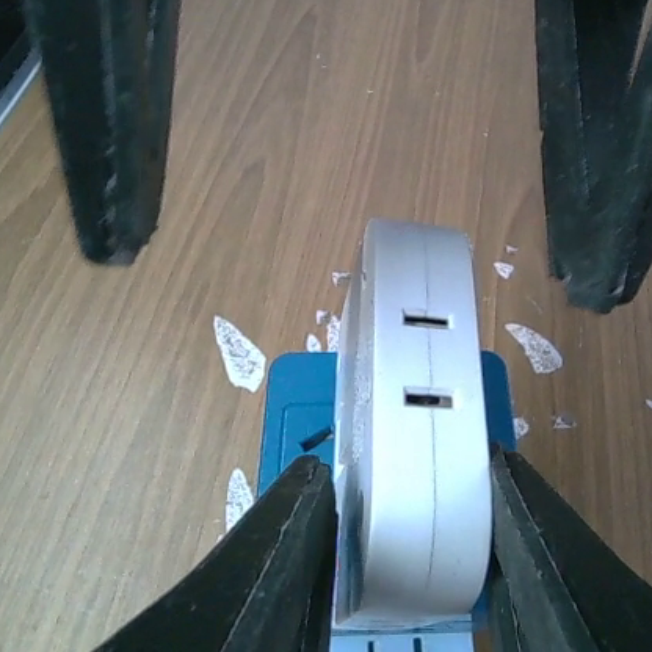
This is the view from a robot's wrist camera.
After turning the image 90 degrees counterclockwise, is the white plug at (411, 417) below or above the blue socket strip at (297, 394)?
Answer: above
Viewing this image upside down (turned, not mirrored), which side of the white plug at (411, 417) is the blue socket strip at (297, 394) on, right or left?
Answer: right
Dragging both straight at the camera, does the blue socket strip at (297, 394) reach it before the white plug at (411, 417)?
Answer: no
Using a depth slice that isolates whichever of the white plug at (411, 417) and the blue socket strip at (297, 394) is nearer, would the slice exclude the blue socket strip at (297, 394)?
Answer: yes
